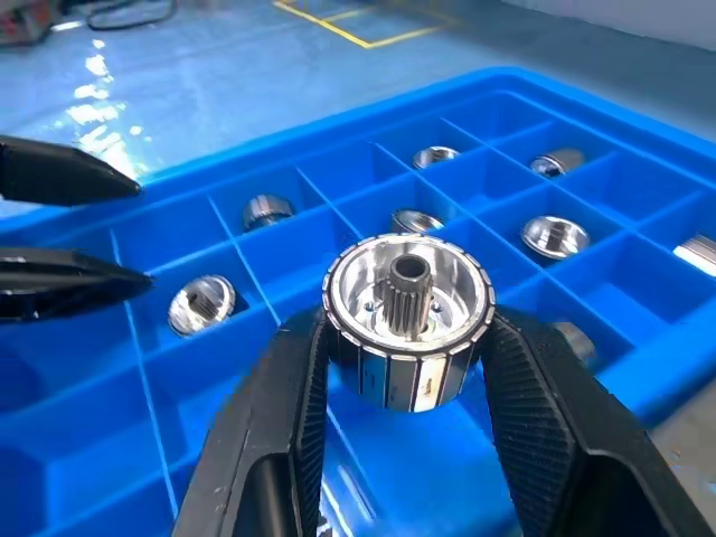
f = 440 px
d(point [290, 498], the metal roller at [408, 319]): 4.1 centimeters.
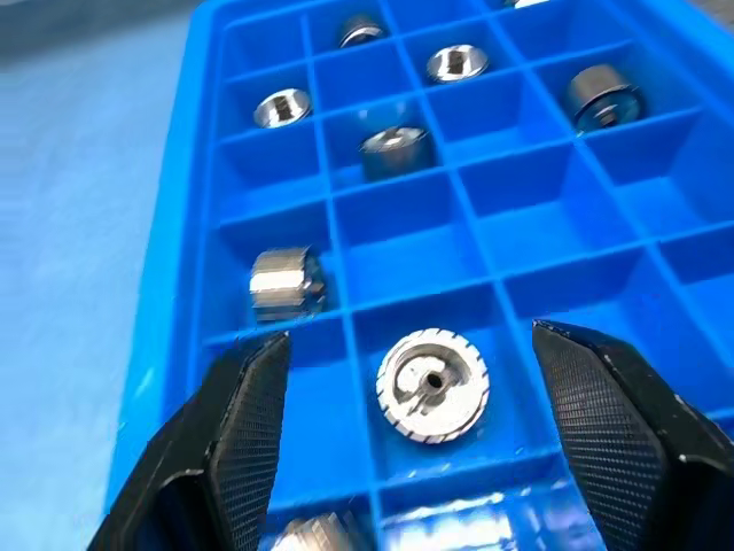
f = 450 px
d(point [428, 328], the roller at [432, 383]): 2.3 centimeters.
